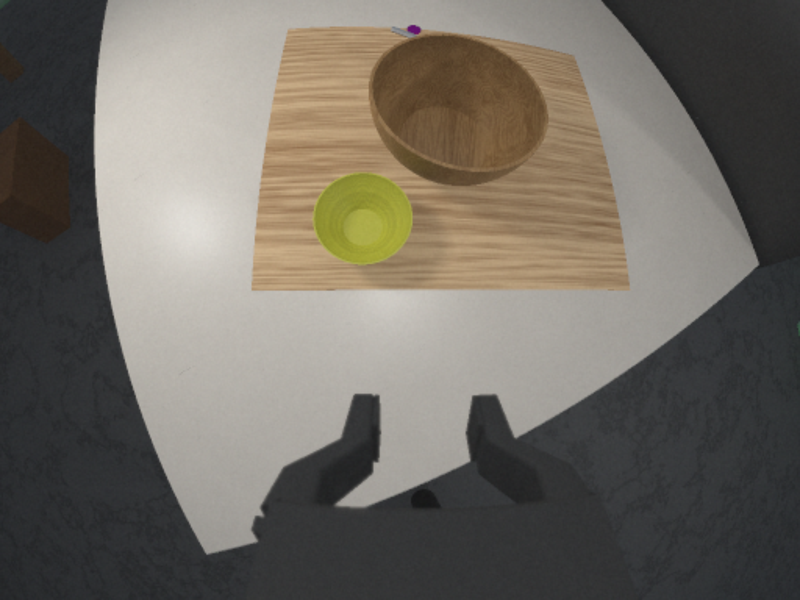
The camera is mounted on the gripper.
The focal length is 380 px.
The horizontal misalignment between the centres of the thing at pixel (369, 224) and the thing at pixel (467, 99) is 5.5 inches.
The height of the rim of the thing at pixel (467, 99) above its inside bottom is 3.4 inches.
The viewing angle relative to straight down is 11 deg.
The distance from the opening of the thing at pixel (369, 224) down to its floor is 1.2 inches.
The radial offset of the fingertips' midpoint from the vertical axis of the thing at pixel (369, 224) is 6.1 inches.
